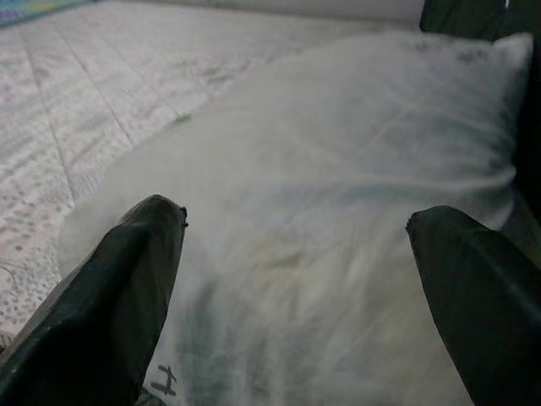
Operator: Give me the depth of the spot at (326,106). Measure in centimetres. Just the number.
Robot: 24.9
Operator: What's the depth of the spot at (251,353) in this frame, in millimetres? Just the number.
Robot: 160
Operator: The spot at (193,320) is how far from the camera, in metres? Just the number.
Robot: 0.179
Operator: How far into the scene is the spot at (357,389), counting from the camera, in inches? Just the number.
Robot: 5.3
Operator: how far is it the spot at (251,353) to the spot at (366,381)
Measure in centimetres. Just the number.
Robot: 5.2
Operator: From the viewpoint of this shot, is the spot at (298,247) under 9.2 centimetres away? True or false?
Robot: false
